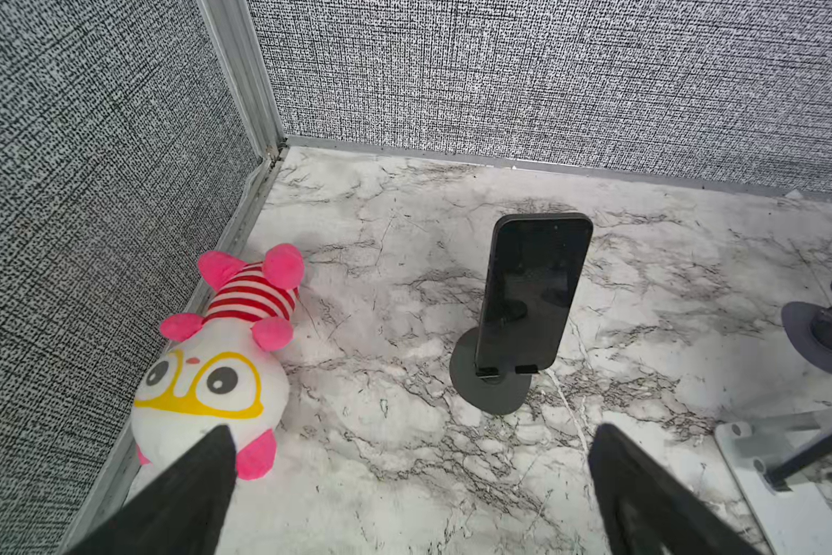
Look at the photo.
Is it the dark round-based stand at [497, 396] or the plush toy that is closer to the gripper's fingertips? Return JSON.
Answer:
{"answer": "plush toy"}
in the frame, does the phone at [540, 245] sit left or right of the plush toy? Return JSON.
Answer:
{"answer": "right"}
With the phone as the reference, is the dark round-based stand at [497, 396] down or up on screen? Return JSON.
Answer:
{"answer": "down"}
